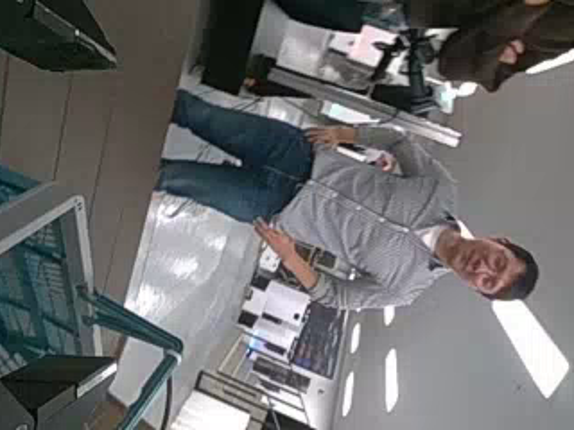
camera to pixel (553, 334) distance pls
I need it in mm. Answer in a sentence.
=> The camera is separated from pixel (553, 334) by 2393 millimetres.
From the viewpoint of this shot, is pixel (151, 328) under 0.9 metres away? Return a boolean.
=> True
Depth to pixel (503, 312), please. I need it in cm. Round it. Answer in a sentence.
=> The z-distance from the camera to pixel (503, 312) is 304 centimetres.
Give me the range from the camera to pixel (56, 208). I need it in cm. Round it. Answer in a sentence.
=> In camera coordinates, pixel (56, 208) has a depth of 32 centimetres.
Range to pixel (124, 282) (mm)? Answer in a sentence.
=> Pixel (124, 282) has a depth from the camera of 803 millimetres.
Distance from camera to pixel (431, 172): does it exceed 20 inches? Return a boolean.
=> True
